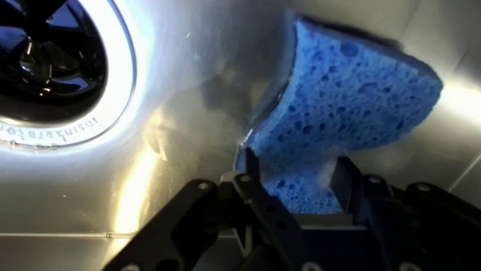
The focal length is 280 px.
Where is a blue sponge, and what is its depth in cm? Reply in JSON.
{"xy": [363, 90], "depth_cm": 13.6}
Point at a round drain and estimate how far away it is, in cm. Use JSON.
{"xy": [67, 59], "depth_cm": 16.3}
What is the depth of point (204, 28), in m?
0.13
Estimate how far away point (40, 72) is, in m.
0.16
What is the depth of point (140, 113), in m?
0.15
